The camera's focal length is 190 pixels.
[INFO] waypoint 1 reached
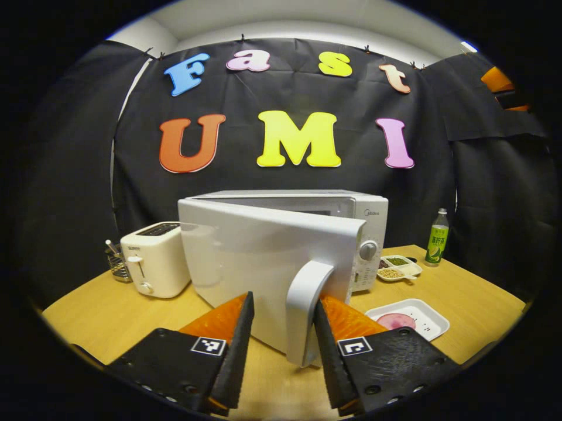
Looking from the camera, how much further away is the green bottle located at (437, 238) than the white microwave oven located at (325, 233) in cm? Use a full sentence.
The range offset of the green bottle located at (437, 238) beyond the white microwave oven located at (325, 233) is 27.5 cm.

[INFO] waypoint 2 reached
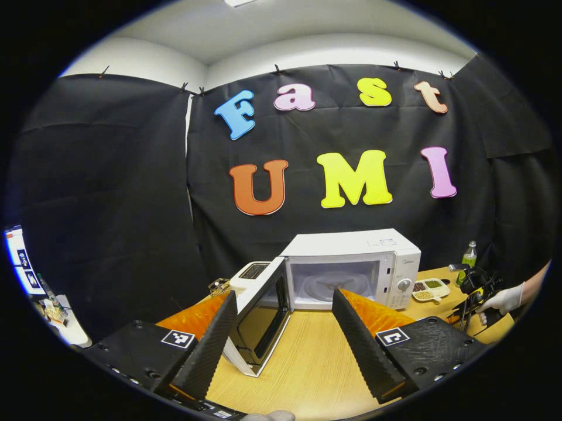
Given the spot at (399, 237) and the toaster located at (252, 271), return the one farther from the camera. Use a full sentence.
As for the spot at (399, 237) and the toaster located at (252, 271), the farther away is the toaster located at (252, 271).

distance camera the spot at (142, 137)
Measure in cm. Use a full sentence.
Along the camera's viewing axis, the spot at (142, 137) is 67.6 cm out.

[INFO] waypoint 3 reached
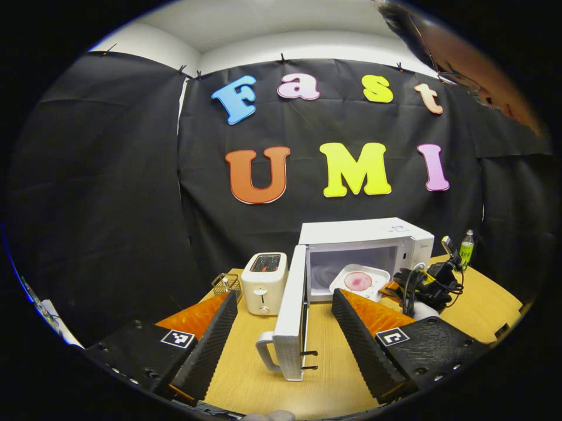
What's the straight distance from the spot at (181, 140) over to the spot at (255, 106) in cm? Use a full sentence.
As the crow flies, the spot at (181, 140) to the spot at (255, 106) is 42.6 cm.

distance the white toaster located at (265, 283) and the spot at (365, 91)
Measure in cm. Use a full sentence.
Measured in 3D, the distance from the white toaster located at (265, 283) to the spot at (365, 91) is 109.8 cm.

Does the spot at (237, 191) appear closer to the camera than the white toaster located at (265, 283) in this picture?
no

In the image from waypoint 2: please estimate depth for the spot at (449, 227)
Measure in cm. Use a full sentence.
The distance from the camera to the spot at (449, 227) is 62.7 cm.

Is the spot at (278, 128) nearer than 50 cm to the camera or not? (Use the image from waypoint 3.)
no

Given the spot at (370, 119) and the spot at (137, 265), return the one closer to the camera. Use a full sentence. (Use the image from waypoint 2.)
The nearer to the camera, of the spot at (370, 119) and the spot at (137, 265), is the spot at (137, 265).

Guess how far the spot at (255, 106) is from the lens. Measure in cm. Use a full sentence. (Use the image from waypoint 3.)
The spot at (255, 106) is at a depth of 79.9 cm.

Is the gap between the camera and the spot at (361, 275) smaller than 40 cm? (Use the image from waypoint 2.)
no

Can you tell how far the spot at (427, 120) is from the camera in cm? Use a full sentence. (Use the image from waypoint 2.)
The spot at (427, 120) is at a depth of 63.4 cm.

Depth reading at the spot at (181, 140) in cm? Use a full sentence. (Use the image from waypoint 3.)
The distance between the lens and the spot at (181, 140) is 81.4 cm.

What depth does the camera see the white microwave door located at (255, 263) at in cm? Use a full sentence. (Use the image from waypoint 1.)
The white microwave door located at (255, 263) is at a depth of 16.4 cm.

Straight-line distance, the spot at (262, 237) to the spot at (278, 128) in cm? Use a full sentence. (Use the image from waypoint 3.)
The spot at (262, 237) and the spot at (278, 128) are 58.3 cm apart.

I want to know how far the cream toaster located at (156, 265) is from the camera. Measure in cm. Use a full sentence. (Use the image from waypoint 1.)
From the lens, the cream toaster located at (156, 265) is about 29.2 cm away.

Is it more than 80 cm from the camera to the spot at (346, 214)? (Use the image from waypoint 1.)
no

